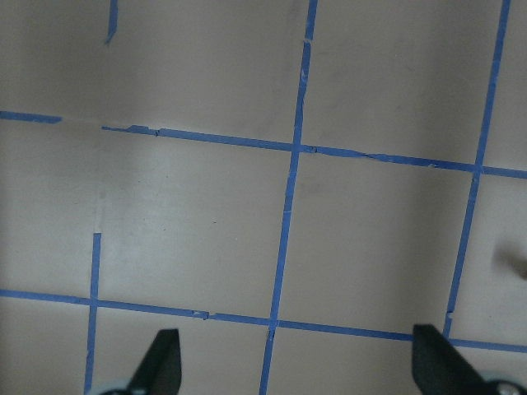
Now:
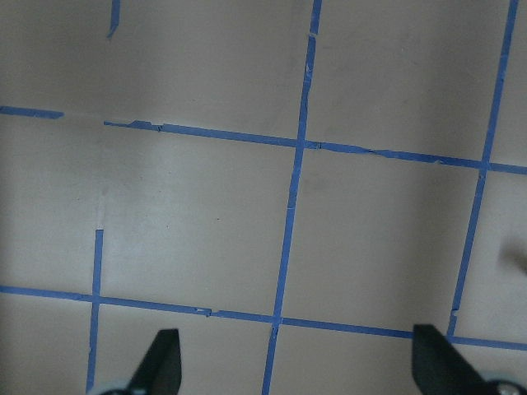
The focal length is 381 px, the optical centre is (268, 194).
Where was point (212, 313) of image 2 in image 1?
[209, 316]
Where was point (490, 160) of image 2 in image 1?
[483, 164]
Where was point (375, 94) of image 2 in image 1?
[369, 98]
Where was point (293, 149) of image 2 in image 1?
[289, 153]
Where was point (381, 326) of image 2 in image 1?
[377, 328]
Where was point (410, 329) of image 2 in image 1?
[407, 331]
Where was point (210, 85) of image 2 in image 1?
[207, 90]
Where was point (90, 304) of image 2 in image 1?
[87, 307]
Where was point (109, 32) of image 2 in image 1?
[107, 38]
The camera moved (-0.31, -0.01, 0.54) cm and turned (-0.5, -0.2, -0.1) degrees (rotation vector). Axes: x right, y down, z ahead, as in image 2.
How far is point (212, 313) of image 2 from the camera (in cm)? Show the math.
Same point in image 1: (209, 316)
Lens distortion: small
Without the rotation = (209, 316) rotated by (0.5, 0.2, 0.1) degrees = (210, 312)
Shift in x = 210 − 212 = -2 px, too small to triangulate
Estimated depth ≈ 51.9 cm
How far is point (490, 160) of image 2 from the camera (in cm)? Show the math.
Same point in image 1: (483, 164)
Lens distortion: small
Without the rotation = (483, 164) rotated by (0.5, 0.2, 0.1) degrees = (485, 161)
Shift in x = 485 − 490 = -5 px, too small to triangulate
Estimated depth ≈ 49.0 cm
